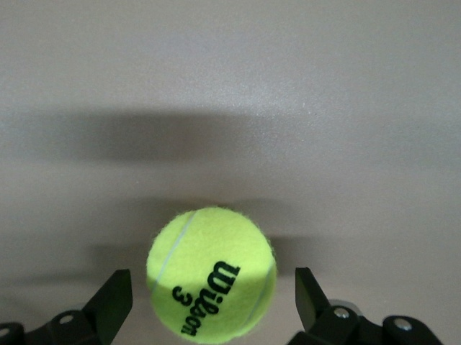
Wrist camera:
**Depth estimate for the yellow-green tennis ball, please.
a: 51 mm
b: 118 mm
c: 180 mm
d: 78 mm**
b

